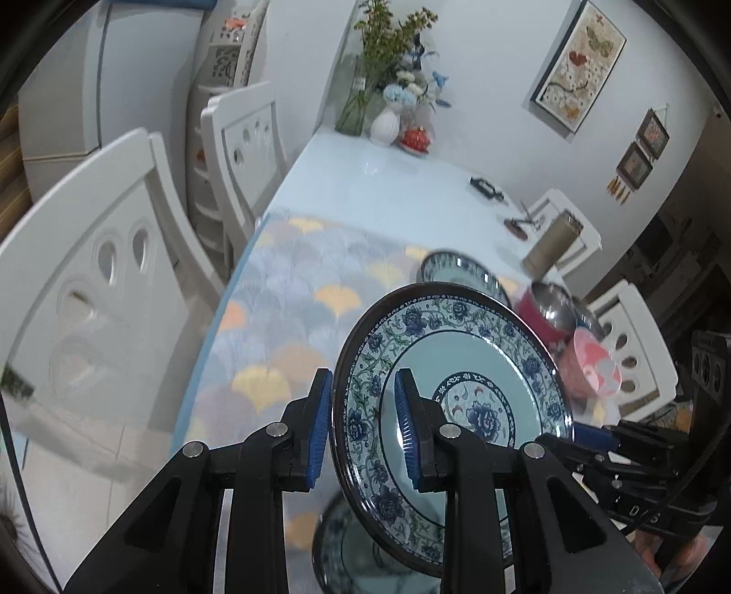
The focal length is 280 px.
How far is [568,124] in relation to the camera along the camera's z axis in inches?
28.46

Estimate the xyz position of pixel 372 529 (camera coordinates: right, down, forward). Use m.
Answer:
(0.004, 0.085, 0.082)

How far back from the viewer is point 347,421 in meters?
0.107

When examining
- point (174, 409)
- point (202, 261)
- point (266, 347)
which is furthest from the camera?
point (202, 261)

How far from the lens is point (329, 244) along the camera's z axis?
39.9cm

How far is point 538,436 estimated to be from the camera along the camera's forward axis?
0.145 meters

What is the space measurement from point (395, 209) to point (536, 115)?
0.833 m

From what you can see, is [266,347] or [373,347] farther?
[266,347]

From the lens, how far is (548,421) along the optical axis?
152 millimetres

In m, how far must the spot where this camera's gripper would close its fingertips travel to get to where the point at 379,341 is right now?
0.020

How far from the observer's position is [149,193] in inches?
10.37

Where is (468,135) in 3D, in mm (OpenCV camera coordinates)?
(401, -646, 867)

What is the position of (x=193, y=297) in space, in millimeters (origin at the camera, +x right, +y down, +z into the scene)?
(-753, -37, 1085)

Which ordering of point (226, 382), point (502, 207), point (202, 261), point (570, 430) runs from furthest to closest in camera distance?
point (502, 207) → point (202, 261) → point (226, 382) → point (570, 430)

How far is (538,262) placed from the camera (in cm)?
56.1

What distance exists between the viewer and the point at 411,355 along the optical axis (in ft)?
0.462

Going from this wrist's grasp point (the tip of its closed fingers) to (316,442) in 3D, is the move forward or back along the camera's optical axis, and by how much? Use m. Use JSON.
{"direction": "back", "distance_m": 0.052}

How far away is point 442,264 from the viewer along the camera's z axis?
0.448 meters

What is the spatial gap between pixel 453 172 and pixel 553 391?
3.095ft

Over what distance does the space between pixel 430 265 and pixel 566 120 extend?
102.6cm

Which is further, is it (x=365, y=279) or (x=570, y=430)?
(x=365, y=279)

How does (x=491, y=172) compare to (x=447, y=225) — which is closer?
(x=447, y=225)

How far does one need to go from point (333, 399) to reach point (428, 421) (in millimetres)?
40

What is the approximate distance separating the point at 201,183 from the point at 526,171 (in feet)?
4.419

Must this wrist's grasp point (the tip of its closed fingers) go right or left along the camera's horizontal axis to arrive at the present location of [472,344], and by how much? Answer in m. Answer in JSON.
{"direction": "right", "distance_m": 0.067}

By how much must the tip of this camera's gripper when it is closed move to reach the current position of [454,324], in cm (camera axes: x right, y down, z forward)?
(5.5, -2.3, 3.0)

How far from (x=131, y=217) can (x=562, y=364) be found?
2.168 feet
